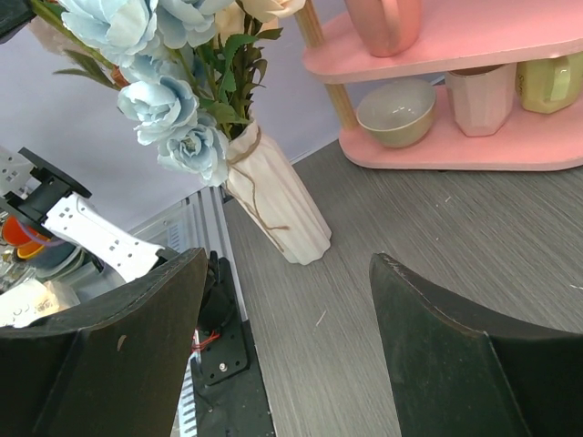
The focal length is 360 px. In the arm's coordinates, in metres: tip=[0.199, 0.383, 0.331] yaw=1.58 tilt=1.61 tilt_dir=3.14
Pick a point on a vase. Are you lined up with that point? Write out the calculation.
Vase: at (264, 182)
Going straight down, the gripper lands at: (409, 423)
Error right in the image: about -0.083 m
Error up in the image: about 0.207 m
Image right, in the arm's axes = (cos(yaw), sin(yaw)) = (cos(1.58), sin(1.58)) = (-0.009, 1.000)
Image up, in the arm's axes = (-sin(yaw), cos(yaw)) = (-1.000, -0.009)
Move = error right * image right + error up * image up = -0.083 * (-0.009, 1.000) + 0.207 * (-1.000, -0.009) = (-0.206, -0.085) m
Target = tip + move = (0.199, 0.383) + (-0.206, -0.085) = (-0.007, 0.298) m
Length of the move = sqrt((-0.206)^2 + (-0.085)^2) = 0.223 m
Lined up (within 0.02 m)? 0.223 >= 0.02, so no
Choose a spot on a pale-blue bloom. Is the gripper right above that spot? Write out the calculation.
Pale-blue bloom: at (199, 152)
Going straight down, the gripper lands at: (409, 423)
Error right in the image: about -0.091 m
Error up in the image: about 0.147 m
Image right, in the arm's axes = (cos(yaw), sin(yaw)) = (cos(1.58), sin(1.58)) = (-0.009, 1.000)
Image up, in the arm's axes = (-sin(yaw), cos(yaw)) = (-1.000, -0.009)
Move = error right * image right + error up * image up = -0.091 * (-0.009, 1.000) + 0.147 * (-1.000, -0.009) = (-0.146, -0.092) m
Target = tip + move = (0.199, 0.383) + (-0.146, -0.092) = (0.053, 0.291) m
Length of the move = sqrt((-0.146)^2 + (-0.092)^2) = 0.173 m
Lined up (within 0.02 m)? 0.173 >= 0.02, so no
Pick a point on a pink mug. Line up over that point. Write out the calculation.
Pink mug: at (387, 25)
Going straight down, the gripper lands at: (409, 423)
Error right in the image: about 0.085 m (measured in the arm's xy plane; from this camera angle, the point appears left of the landing spot)
Error up in the image: about 0.305 m
Image right, in the arm's axes = (cos(yaw), sin(yaw)) = (cos(1.58), sin(1.58)) = (-0.009, 1.000)
Image up, in the arm's axes = (-sin(yaw), cos(yaw)) = (-1.000, -0.009)
Move = error right * image right + error up * image up = 0.085 * (-0.009, 1.000) + 0.305 * (-1.000, -0.009) = (-0.306, 0.082) m
Target = tip + move = (0.199, 0.383) + (-0.306, 0.082) = (-0.107, 0.465) m
Length of the move = sqrt((-0.306)^2 + 0.082^2) = 0.317 m
Lined up before the move (within 0.02 m)? 0.317 >= 0.02, so no
